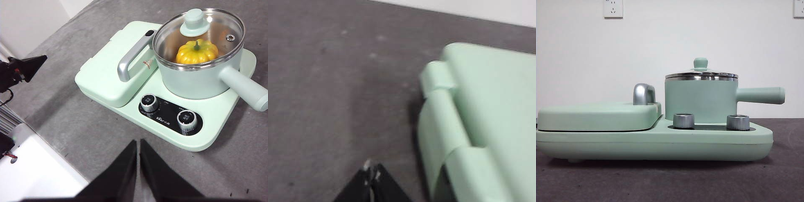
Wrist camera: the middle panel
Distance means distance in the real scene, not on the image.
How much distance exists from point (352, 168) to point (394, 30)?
1.141 feet

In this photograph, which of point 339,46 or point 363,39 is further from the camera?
point 363,39

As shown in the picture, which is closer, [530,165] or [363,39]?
[530,165]

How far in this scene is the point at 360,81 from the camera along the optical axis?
40.6 centimetres

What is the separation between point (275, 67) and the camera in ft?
1.26

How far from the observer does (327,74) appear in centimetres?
39.9

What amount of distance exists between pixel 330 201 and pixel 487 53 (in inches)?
8.81

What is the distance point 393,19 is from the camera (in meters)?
0.62

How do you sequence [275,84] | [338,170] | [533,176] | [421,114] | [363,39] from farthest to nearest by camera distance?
1. [363,39]
2. [275,84]
3. [421,114]
4. [338,170]
5. [533,176]

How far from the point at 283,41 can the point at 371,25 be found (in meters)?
0.18

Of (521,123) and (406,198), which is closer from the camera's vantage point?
(406,198)

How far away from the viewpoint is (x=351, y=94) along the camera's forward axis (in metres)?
0.38

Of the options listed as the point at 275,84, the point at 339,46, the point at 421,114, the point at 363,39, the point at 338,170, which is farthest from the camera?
the point at 363,39

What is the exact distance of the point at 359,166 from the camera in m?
0.29

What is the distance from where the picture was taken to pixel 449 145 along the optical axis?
23.7cm

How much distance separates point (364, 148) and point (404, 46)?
0.853 ft

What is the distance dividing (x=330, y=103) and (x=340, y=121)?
3.1cm

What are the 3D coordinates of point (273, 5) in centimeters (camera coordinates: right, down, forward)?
(-22.8, -17.0, 54.2)

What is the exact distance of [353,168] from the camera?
28.4 cm

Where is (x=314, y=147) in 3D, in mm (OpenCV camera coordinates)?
(-83, 44, 293)

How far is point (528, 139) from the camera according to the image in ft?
0.78

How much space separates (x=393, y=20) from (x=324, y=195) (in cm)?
43.0

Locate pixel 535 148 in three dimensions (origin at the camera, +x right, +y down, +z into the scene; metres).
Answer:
(0.092, 0.033, 0.230)
